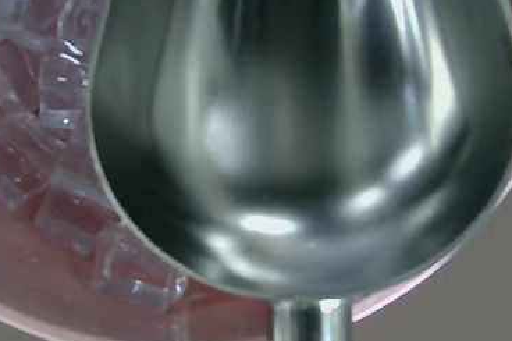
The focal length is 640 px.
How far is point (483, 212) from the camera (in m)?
0.13
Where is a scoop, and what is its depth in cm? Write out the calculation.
Pixel: (309, 119)
Endpoints: (118, 207), (502, 189)
Size in the image = sqrt((502 - 118)^2 + (207 - 189)^2) = 384 px
Actual size ≈ 8.0 cm
Depth = focal length * actual size / size in the image = 640 * 8.0 / 384 = 13.3 cm
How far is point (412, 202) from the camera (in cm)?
13.3
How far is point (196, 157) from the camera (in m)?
0.14
